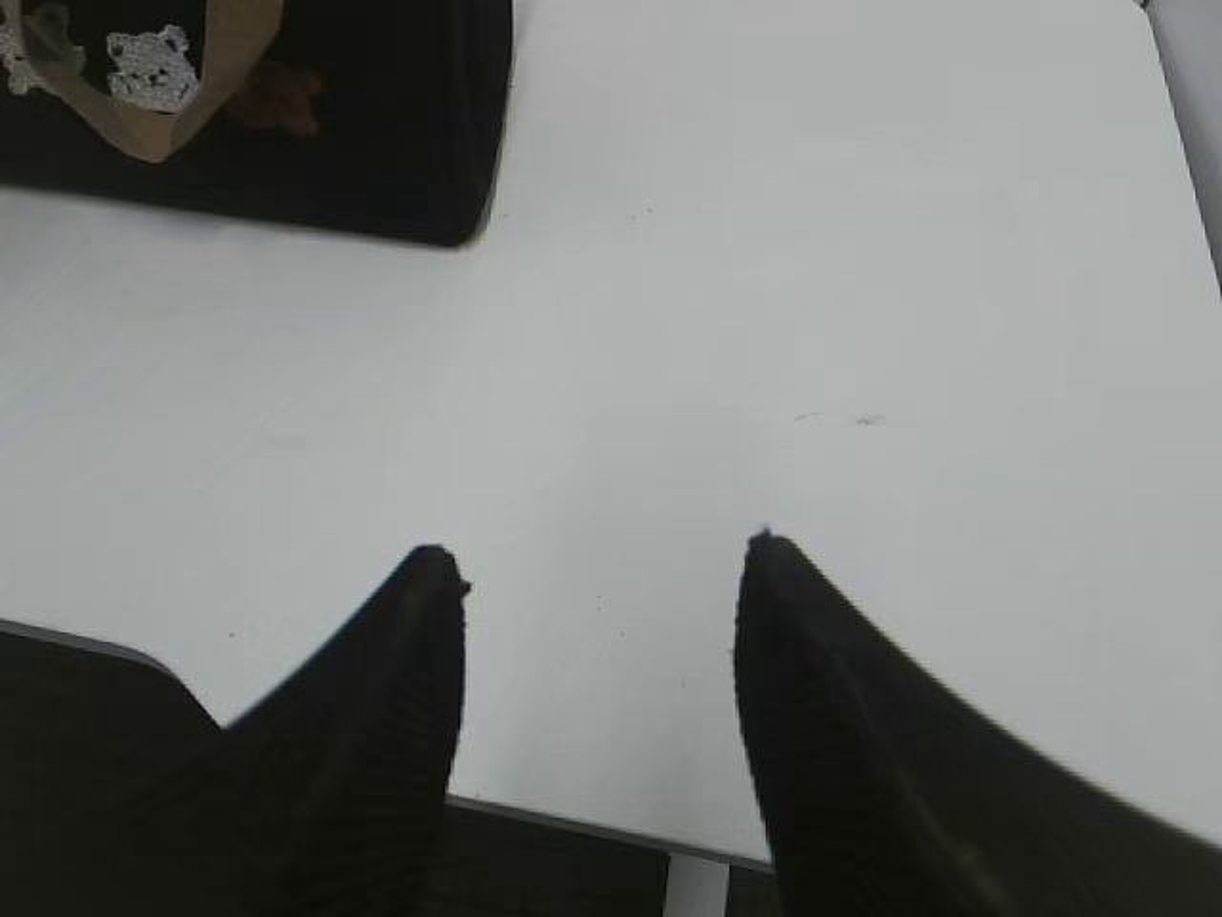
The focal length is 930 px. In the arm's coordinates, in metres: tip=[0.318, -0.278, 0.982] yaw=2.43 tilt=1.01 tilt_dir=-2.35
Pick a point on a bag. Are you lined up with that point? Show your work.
Bag: pixel (159, 104)
Going straight down, the gripper lands at: (526, 878)
Offset right in the image: about -0.154 m
Offset up in the image: about 0.263 m
Image right, in the arm's axes = (cos(yaw), sin(yaw)) = (cos(2.43), sin(2.43)) = (-0.757, 0.653)
Image up, in the arm's axes = (-sin(yaw), cos(yaw)) = (-0.653, -0.757)
Move = offset right * image right + offset up * image up = -0.154 * (-0.757, 0.653) + 0.263 * (-0.653, -0.757) = (-0.055, -0.300) m
New position = tip + move = (0.318, -0.278) + (-0.055, -0.300) = (0.263, -0.578) m
Length of the move = sqrt((-0.055)^2 + (-0.300)^2) = 0.305 m
Lined up (within 0.02 m)? 0.305 >= 0.02, so no
